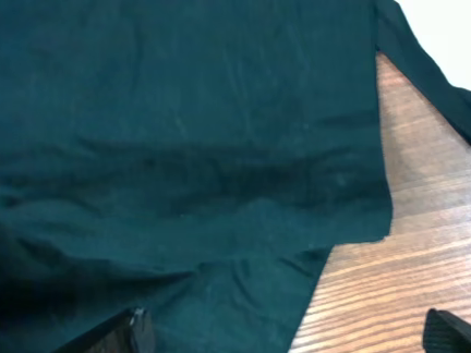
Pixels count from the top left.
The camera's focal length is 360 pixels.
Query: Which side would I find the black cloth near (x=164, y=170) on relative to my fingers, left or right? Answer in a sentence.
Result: The black cloth near (x=164, y=170) is positioned to the gripper's left.
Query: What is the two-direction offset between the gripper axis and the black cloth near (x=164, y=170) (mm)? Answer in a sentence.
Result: The alignment correction needed for the black cloth near (x=164, y=170) in the gripper's own frame is 93mm to the left and 21mm down.
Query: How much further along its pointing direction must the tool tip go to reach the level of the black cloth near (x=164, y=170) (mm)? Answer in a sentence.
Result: For the fingertips to be even with the black cloth near (x=164, y=170), the arm must advance 173mm.
